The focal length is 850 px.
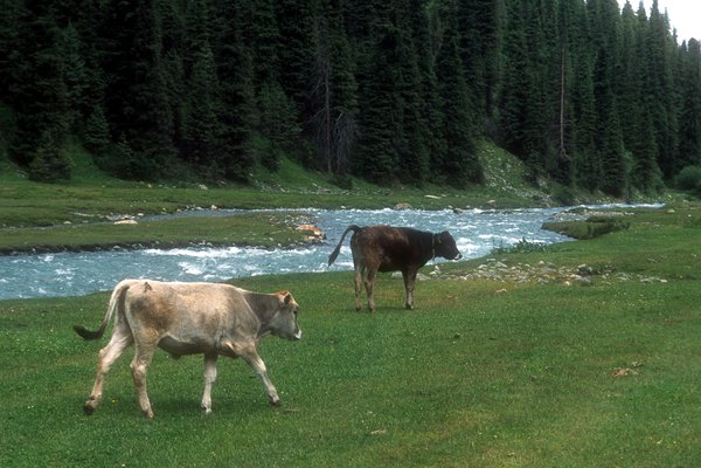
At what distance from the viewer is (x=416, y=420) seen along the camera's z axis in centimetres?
1187

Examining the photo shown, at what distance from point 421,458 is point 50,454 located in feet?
15.0

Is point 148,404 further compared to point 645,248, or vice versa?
point 645,248

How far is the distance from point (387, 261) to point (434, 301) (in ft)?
9.52

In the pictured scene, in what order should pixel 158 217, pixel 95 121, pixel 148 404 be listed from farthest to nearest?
pixel 95 121 → pixel 158 217 → pixel 148 404

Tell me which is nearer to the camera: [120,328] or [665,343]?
[120,328]

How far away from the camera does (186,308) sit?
12.4 metres

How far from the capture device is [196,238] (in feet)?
147

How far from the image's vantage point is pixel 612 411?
39.2 ft

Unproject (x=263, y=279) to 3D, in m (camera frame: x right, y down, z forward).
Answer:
(-3.31, 1.71, 32.44)

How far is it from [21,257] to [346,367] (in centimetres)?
2581

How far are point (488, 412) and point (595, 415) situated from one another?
145cm

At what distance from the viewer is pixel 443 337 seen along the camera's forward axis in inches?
754

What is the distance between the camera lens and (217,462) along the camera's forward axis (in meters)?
10.2

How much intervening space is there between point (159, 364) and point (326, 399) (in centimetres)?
463

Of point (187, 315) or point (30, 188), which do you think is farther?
point (30, 188)

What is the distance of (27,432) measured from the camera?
1160 centimetres

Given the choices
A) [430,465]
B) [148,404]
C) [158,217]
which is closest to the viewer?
[430,465]

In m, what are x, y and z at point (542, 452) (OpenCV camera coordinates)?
(2.28, 2.59, 10.15)

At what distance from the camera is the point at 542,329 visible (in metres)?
19.5

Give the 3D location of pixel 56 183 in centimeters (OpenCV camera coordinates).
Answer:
(-2173, -376, 6316)

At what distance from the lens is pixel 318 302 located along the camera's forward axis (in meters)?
26.0

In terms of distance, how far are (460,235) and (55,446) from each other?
42.8m
